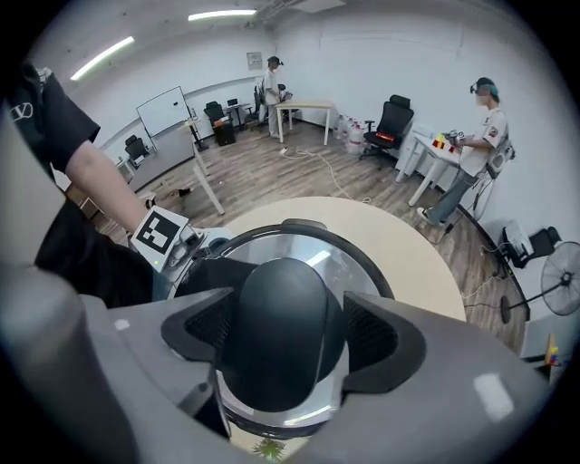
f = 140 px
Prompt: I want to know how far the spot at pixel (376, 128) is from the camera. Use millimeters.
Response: 2003 millimeters.

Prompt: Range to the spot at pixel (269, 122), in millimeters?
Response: 2645 millimeters.

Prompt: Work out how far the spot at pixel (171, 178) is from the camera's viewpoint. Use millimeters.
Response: 2282 millimeters.

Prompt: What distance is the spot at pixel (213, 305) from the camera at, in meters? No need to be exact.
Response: 0.09 meters.

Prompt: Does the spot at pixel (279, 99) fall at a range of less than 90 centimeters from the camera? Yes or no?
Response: No.

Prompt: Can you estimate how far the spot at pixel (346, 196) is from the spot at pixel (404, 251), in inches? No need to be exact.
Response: 54 inches.

